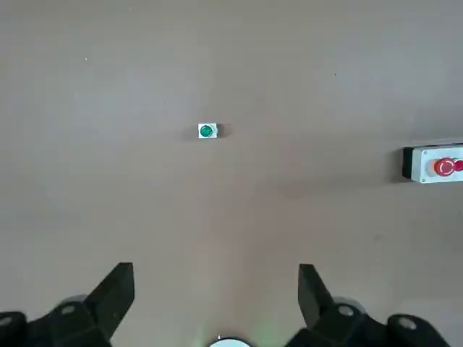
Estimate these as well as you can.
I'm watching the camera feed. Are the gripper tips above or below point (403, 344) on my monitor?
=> above
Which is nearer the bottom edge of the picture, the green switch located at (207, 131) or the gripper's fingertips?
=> the gripper's fingertips
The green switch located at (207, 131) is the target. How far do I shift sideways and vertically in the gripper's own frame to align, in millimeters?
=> 49 to the left / 91 up
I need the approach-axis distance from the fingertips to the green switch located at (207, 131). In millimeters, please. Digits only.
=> 427
